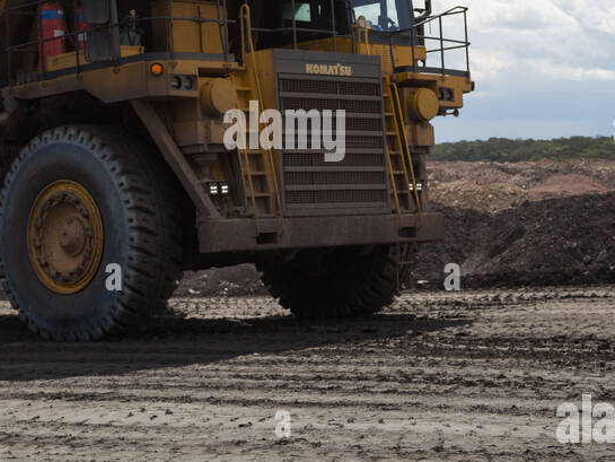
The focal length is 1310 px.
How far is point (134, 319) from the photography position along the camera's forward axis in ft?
38.2

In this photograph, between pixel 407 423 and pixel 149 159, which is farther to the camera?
pixel 149 159

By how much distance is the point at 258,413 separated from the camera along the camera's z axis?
26.2 feet

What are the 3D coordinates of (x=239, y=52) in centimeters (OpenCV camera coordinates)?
(-68, -178, 1296)

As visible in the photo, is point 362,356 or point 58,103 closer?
point 362,356

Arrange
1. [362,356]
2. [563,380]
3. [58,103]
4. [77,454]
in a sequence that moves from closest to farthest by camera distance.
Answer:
[77,454] → [563,380] → [362,356] → [58,103]

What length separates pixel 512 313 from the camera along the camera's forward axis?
43.4 feet

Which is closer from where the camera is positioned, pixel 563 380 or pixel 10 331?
pixel 563 380

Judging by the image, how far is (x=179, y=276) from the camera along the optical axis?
11.9m

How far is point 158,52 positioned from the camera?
39.1ft

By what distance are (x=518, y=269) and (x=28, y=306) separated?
815 cm

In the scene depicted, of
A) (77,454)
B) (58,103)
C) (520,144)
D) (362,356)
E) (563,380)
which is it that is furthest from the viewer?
(520,144)

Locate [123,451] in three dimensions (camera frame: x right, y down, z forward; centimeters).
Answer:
(-98, 117, 696)

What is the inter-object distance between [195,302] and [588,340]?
785cm

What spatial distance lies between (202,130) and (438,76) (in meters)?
3.14

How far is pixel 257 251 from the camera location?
478 inches

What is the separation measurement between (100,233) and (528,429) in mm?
5638

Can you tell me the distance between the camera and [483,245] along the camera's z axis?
2026 centimetres

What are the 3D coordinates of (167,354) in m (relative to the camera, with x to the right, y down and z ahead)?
(-1.18, 1.03, 11.01)

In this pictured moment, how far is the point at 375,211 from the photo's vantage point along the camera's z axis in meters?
12.7

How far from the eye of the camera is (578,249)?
18451 millimetres

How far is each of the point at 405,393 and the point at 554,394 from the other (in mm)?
959

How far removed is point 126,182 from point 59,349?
5.45 ft
